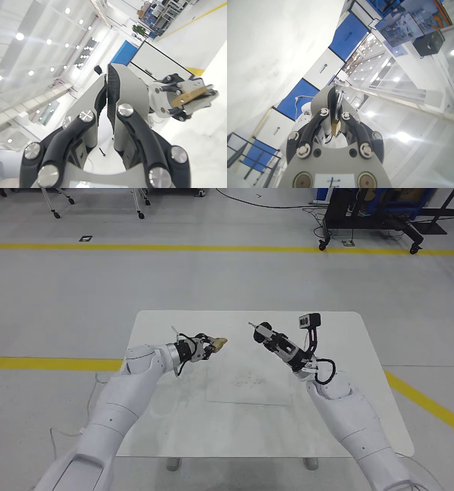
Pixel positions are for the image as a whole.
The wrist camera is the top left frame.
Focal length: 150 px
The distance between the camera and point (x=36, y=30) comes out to twelve feet.
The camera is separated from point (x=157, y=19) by seventeen feet.
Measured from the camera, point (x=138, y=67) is seven feet away.
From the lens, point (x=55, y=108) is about nineteen feet away.
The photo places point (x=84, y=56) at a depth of nineteen feet.
